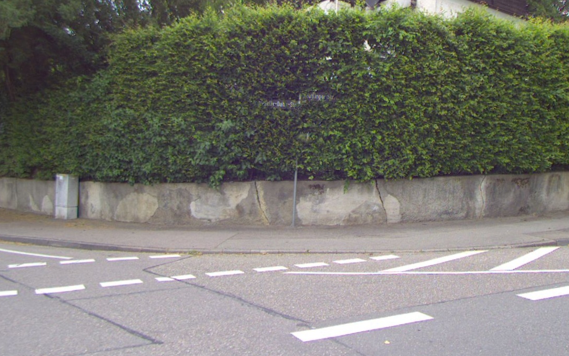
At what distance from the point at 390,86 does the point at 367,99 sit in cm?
59

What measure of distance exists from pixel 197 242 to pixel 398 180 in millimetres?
4950

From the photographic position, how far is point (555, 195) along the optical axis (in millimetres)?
13728

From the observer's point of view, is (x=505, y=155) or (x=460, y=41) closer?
(x=460, y=41)

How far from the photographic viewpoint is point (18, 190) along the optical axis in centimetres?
1686

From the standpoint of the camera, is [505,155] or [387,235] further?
[505,155]

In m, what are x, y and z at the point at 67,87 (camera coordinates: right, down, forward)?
(-5.94, -2.39, 14.26)

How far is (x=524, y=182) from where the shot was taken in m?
13.0

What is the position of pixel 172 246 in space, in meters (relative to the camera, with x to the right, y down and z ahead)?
(-2.02, 1.18, 9.47)

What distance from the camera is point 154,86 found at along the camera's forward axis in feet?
40.5

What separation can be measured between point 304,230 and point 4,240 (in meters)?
6.09

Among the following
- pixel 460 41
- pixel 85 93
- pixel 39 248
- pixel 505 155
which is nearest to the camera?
pixel 39 248

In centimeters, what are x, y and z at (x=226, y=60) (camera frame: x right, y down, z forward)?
(-132, -258, 1175)

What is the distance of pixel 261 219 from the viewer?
1225cm

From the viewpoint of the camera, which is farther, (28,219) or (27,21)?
(28,219)

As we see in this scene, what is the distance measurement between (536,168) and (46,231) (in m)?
11.9

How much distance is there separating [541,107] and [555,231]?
3.76 meters

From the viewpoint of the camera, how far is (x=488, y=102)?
39.0ft

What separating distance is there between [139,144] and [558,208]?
10.9 meters

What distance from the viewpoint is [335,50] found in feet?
37.5

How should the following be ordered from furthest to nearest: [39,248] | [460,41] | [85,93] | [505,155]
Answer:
[85,93], [505,155], [460,41], [39,248]

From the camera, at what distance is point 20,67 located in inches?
600

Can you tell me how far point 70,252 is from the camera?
9.21 metres
